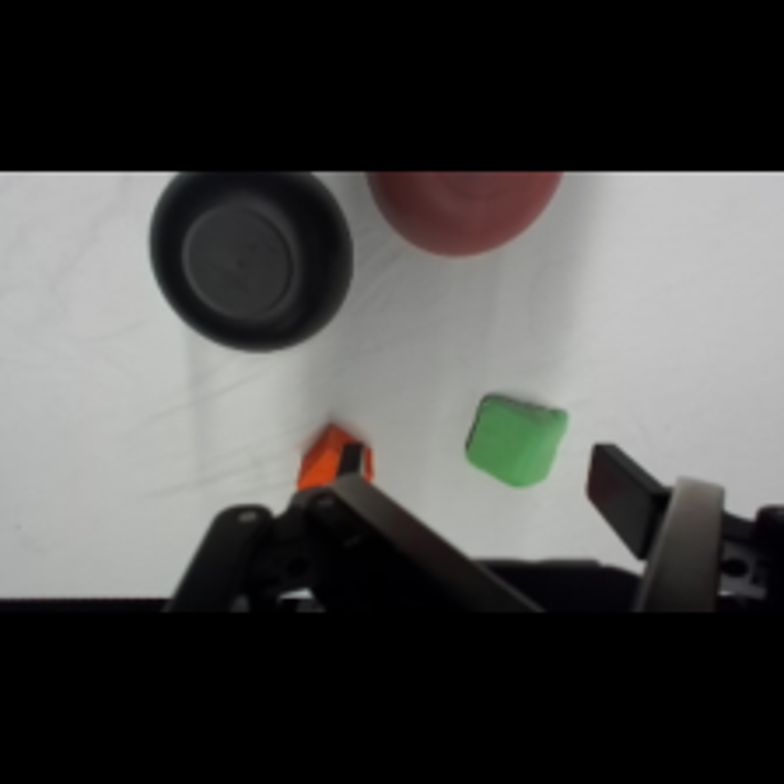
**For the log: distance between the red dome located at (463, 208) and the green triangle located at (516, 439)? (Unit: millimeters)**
225 mm

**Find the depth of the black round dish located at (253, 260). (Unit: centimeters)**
32.8 cm

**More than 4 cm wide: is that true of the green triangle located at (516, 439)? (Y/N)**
Y

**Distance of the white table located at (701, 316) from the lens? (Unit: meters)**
0.441 m

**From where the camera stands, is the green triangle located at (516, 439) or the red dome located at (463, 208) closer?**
the red dome

